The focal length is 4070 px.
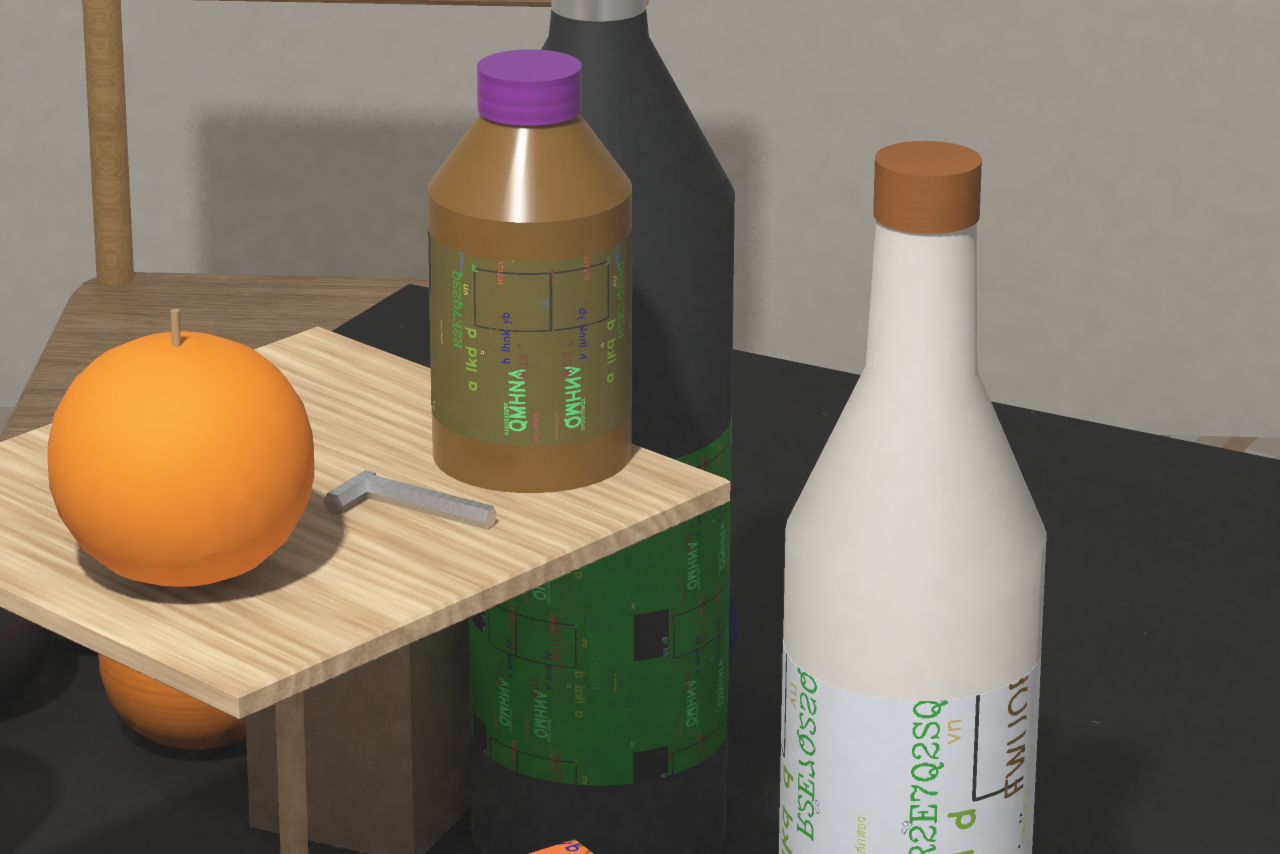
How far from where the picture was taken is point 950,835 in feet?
3.884

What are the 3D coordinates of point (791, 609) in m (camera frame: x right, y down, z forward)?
(0.044, 0.053, 1.184)

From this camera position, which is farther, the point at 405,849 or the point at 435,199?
the point at 405,849

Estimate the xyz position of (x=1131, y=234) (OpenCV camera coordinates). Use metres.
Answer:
(0.468, -0.183, 3.880)

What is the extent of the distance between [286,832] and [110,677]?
0.229m

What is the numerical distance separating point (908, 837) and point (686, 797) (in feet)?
0.632

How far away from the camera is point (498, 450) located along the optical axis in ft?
3.873

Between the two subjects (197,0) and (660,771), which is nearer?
(660,771)

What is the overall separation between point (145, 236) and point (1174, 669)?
2523mm

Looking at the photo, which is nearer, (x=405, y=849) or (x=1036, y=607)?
(x=1036, y=607)

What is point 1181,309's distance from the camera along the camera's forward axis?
390.7 centimetres

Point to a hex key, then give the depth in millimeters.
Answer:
[409,499], 1171 millimeters

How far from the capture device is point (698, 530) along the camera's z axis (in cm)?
133.0

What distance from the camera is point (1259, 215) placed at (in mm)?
3866

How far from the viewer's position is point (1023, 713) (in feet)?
3.889

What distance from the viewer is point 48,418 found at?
2811 mm

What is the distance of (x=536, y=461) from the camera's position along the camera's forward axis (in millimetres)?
1180

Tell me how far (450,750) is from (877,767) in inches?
10.05
